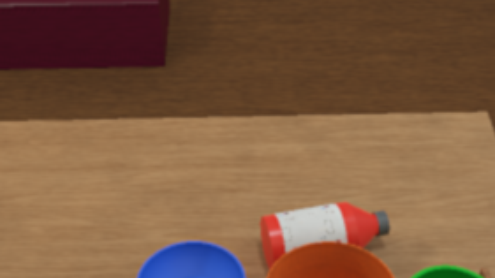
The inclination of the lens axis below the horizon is 41°.
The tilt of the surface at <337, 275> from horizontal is 87°.
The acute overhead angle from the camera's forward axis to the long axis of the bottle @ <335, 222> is 78°.
